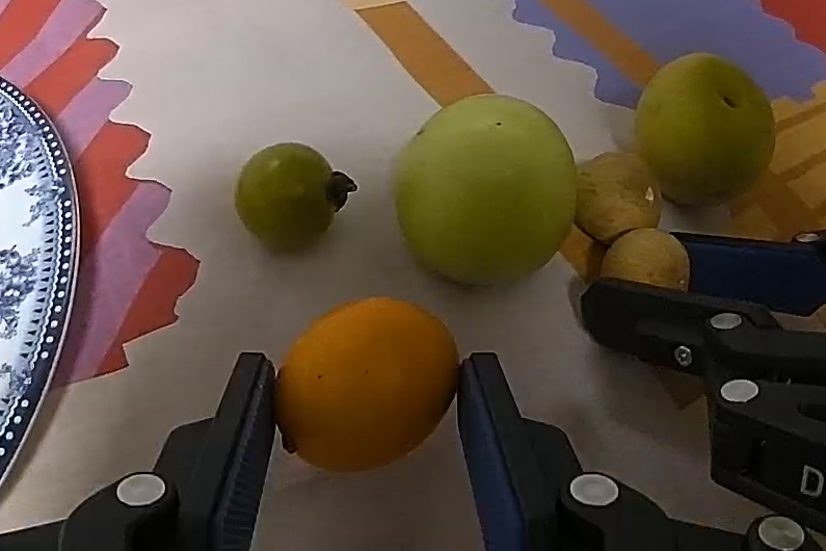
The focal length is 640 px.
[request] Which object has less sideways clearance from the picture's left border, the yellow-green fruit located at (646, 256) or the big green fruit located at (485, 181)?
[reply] the big green fruit
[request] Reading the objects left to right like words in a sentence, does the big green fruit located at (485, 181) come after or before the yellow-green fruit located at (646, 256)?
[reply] before
